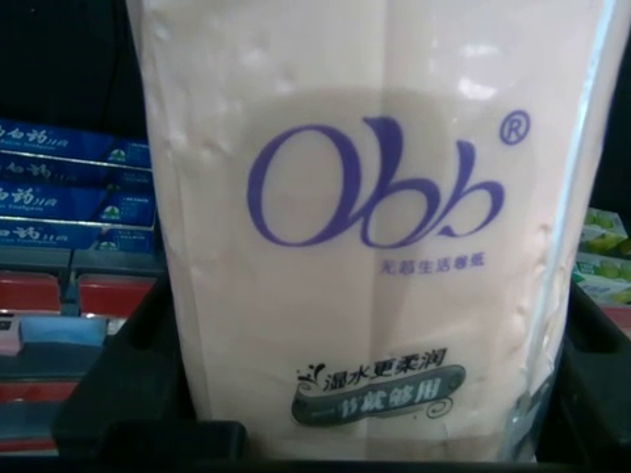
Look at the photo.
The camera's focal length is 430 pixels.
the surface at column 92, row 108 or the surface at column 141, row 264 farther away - the surface at column 92, row 108
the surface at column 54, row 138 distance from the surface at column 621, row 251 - 69.3 cm
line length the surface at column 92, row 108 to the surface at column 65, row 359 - 44.6 cm
